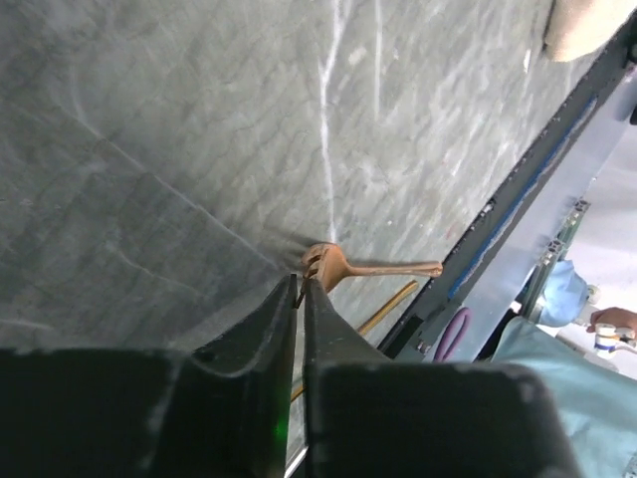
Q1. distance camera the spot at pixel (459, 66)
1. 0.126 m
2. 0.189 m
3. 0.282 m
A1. 2. 0.189 m

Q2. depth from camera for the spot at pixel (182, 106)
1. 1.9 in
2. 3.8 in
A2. 2. 3.8 in

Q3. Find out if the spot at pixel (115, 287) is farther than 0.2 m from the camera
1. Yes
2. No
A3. 2. No

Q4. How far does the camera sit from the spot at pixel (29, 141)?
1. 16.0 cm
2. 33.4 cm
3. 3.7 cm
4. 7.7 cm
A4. 4. 7.7 cm

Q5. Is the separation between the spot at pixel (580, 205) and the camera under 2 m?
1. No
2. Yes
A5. 2. Yes

